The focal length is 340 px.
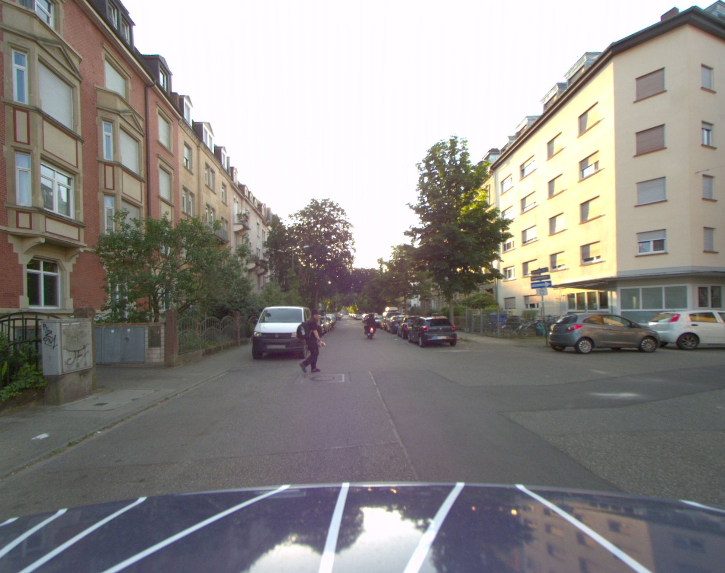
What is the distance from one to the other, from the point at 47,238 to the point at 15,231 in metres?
0.83

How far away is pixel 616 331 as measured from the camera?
12375 mm

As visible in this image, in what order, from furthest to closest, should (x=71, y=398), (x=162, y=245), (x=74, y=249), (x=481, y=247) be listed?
(x=481, y=247) → (x=74, y=249) → (x=162, y=245) → (x=71, y=398)

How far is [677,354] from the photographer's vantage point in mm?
12680

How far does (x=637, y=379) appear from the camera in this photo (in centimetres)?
810

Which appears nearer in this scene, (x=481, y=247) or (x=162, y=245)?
(x=162, y=245)

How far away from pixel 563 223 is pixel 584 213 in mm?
2288

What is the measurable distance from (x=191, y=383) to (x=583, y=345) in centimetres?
1280

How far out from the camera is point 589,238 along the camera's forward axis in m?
22.7

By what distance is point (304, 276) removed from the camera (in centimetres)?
3778

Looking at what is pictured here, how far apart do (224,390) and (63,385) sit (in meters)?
2.91

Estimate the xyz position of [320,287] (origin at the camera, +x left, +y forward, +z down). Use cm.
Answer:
(474, 3712, 25)

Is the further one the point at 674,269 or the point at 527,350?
the point at 674,269

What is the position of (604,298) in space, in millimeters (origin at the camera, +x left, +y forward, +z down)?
(-17568, 25717, 953)

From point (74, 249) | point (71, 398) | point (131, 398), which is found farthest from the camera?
point (74, 249)

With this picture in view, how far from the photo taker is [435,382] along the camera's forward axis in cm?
793

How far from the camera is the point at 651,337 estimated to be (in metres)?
12.5

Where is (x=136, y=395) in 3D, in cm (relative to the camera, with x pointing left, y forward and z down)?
(490, 690, 235)

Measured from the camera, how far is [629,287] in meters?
19.8

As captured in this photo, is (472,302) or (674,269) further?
(472,302)

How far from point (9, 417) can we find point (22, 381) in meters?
0.58

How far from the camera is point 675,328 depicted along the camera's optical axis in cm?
1328

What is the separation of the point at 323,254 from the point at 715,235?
28.7 metres
